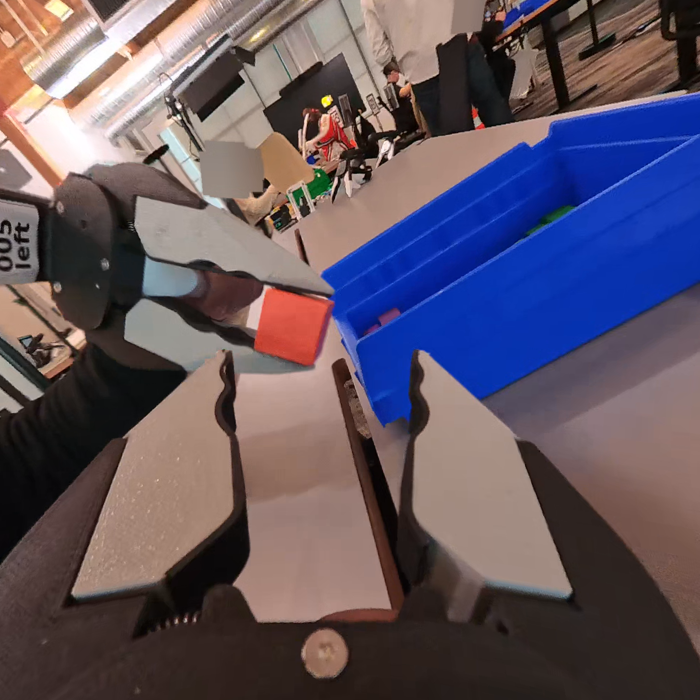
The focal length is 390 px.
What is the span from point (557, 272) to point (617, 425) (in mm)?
105

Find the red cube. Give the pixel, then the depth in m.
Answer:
(292, 326), 0.154 m

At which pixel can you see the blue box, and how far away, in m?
(536,276), 0.273 m

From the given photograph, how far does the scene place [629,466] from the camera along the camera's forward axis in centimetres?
21.3

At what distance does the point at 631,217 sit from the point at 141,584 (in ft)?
1.043

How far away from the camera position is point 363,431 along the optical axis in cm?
35.7

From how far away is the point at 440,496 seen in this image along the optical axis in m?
0.076

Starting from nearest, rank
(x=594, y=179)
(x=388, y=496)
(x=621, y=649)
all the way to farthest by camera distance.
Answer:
(x=621, y=649)
(x=388, y=496)
(x=594, y=179)

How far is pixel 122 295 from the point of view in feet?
0.633

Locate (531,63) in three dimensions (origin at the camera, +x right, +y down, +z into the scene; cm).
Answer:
(182.0, -289.1, 445.3)

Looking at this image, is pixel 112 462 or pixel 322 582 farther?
pixel 322 582

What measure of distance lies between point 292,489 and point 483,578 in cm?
29.3

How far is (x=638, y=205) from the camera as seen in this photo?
0.262 meters

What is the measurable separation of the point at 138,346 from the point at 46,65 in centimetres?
486.4

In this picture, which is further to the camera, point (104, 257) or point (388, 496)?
point (388, 496)

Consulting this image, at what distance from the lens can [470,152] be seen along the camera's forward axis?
1.006 m

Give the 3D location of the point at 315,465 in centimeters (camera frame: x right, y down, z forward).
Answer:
(-3.4, 10.7, 34.0)

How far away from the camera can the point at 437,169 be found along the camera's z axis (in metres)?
1.046

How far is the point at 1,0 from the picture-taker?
338.7cm
